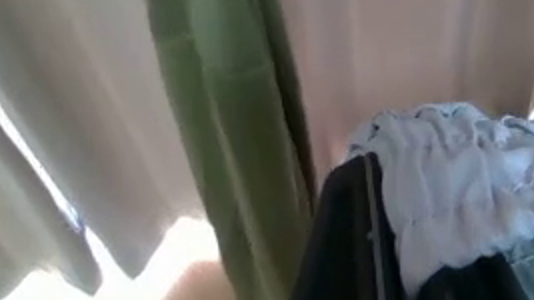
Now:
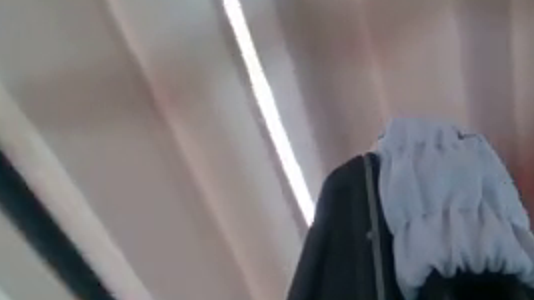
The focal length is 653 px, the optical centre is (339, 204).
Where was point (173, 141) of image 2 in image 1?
out of view
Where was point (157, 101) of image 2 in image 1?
out of view
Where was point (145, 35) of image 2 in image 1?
out of view
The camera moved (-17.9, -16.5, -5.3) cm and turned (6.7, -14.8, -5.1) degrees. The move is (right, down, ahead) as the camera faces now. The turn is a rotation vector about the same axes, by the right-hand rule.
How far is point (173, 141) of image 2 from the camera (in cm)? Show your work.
In image 1: out of view, so can't triangulate
Estimated depth ≈ 60.3 cm
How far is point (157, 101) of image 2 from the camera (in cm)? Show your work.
In image 1: out of view, so can't triangulate
Estimated depth ≈ 57.1 cm
